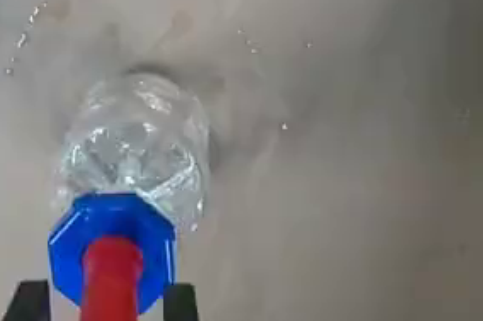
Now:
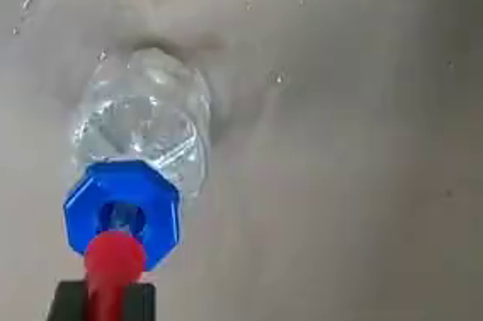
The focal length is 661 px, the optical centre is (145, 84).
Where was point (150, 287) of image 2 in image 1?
on the gripper
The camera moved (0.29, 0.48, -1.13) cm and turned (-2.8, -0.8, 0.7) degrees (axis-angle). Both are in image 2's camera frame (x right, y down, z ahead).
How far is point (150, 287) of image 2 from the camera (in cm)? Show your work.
Same point in image 1: it moves with the camera, so can't triangulate
Estimated depth ≈ 14.3 cm
